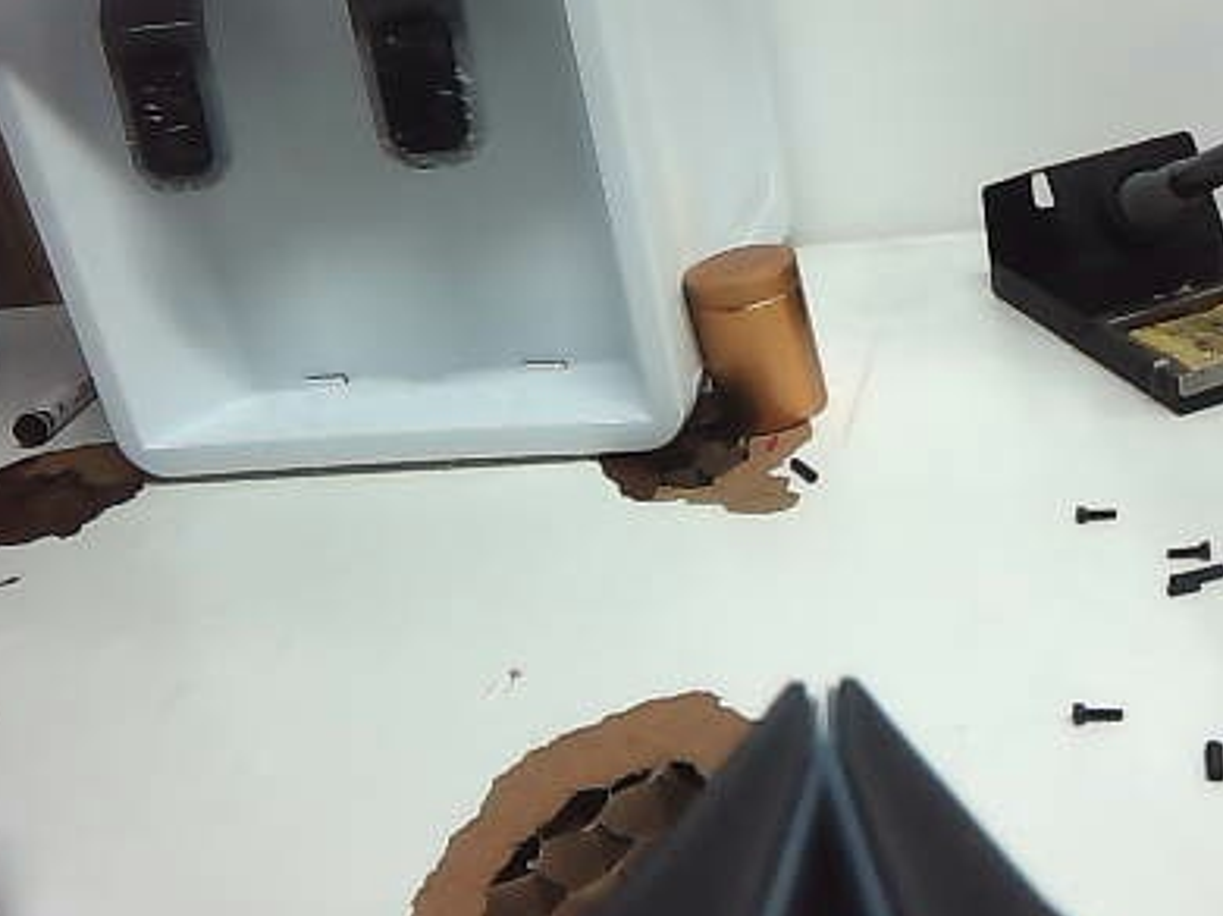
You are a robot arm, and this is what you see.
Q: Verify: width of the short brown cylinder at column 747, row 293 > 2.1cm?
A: yes
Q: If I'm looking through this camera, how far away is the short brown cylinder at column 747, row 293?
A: 21.7in
